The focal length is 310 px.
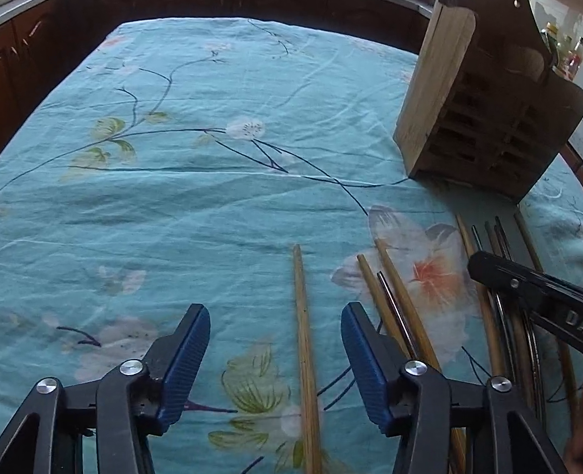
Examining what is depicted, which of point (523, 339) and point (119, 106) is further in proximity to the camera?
point (119, 106)

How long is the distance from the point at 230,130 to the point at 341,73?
0.186 m

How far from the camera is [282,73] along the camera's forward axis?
0.959 feet

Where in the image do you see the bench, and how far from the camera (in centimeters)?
(169, 203), 16.7 centimeters

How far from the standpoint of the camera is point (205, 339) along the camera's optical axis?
0.368ft

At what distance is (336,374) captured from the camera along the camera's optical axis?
0.426 feet

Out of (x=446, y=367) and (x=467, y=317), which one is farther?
(x=467, y=317)

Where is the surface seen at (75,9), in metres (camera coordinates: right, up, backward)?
(-0.851, 0.916, -0.734)

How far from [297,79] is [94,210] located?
23.4 cm

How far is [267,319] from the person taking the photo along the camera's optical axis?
14.0cm

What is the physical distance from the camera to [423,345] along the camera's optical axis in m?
0.143

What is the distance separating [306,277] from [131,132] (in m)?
0.168

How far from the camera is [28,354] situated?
9.8 cm

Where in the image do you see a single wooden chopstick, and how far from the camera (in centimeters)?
(306, 372), 12.7 centimeters

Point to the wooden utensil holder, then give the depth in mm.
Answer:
[486, 104], 168 mm

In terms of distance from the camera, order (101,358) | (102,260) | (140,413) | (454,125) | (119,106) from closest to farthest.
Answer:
(140,413) < (101,358) < (102,260) < (454,125) < (119,106)

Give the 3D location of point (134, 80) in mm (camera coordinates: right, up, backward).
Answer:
(-154, 156, -247)

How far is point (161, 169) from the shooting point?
182 millimetres

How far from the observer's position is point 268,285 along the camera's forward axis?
15.0 cm

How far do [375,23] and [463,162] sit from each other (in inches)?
42.63
